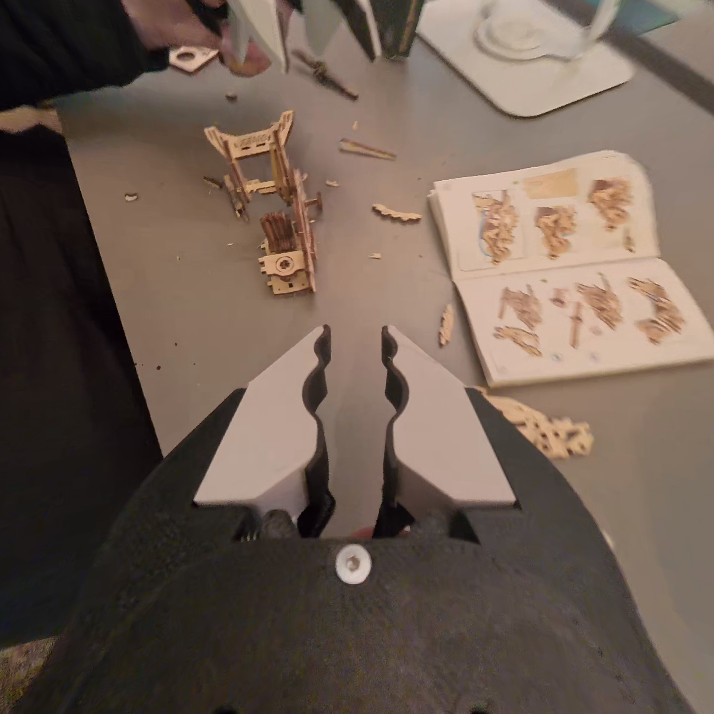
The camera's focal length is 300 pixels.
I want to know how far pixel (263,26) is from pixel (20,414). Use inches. approximately 10.9in
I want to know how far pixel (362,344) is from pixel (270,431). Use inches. approximately 5.4in
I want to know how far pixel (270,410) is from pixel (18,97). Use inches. approximately 16.2in
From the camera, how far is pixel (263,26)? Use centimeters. approximately 16.4cm
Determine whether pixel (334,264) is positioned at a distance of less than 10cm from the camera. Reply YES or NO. NO
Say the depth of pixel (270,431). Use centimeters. approximately 7.8cm
